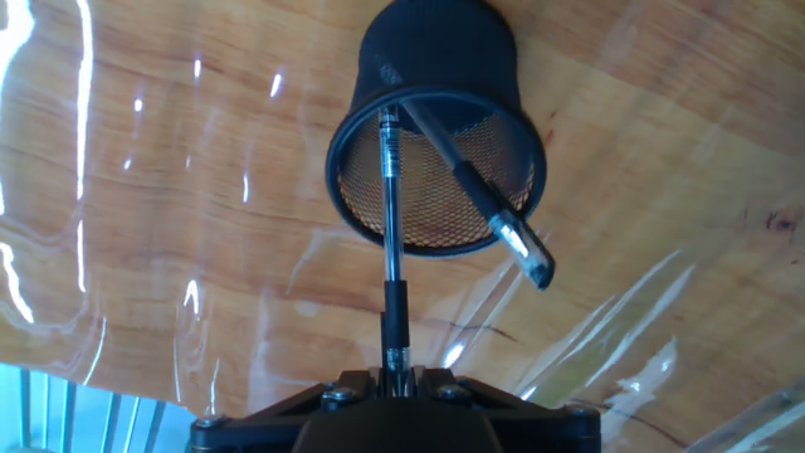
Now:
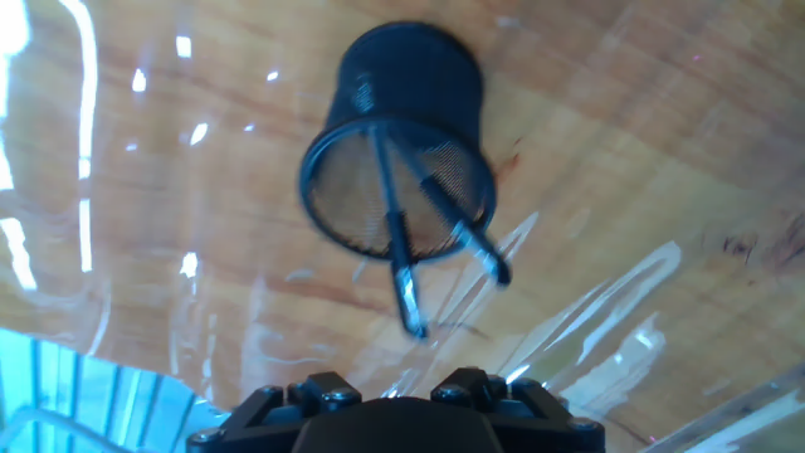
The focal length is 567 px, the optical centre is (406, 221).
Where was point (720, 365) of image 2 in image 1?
[761, 355]
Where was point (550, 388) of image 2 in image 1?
[584, 391]
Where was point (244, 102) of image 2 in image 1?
[258, 86]
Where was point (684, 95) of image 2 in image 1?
[729, 55]
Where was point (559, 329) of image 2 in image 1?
[593, 325]
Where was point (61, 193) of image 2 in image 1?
[57, 202]
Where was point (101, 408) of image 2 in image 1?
[97, 443]
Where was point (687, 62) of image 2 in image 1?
[732, 18]
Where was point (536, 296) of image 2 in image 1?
[570, 289]
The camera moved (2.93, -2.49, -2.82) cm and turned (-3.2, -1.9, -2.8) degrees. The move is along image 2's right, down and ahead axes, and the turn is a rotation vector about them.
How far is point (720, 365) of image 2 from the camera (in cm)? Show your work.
In image 1: (761, 355)
Lens distortion: small
Without the rotation = (761, 355) rotated by (3.2, 1.9, 2.8) degrees = (777, 342)
Disparity in x = 777 - 720 = 57 px
Pixels from centre = 777 - 406 = 371 px
Depth = (focal length * move right - pixels from centre * move ahead) / disparity = (567 * 2.93 - 371 * (-2.82)) / 57 = (1661.31 - (-1046.22)) / 57 = 2707.53 / 57 = 47.5 cm
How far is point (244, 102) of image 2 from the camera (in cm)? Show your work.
In image 1: (258, 86)
Lens distortion: small
Without the rotation = (258, 86) rotated by (3.2, 1.9, 2.8) degrees = (283, 47)
Disparity in y = 47 - 102 = -55 px
Pixels from centre = 47 - 221 = -174 px
Depth = (focal length * move down - pixels from centre * move ahead) / disparity = (567 * (-2.49) - (-174) * (-2.82)) / (-55) = (-1411.83 - 490.68) / (-55) = -1902.51 / (-55) = 34.6 cm
